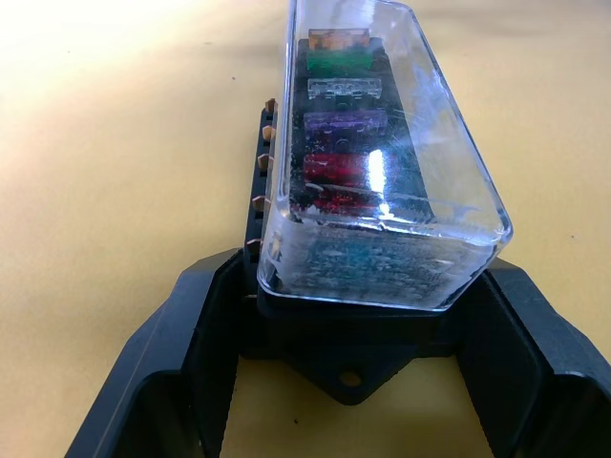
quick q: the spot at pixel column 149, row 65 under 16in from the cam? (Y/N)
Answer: Y
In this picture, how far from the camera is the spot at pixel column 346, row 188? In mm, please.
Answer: 65mm
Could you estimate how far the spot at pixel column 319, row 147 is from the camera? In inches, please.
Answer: 2.9in
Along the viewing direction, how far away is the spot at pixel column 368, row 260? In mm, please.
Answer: 65mm
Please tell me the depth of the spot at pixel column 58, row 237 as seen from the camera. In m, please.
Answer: 0.123m
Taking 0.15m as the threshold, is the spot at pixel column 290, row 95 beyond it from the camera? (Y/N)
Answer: N
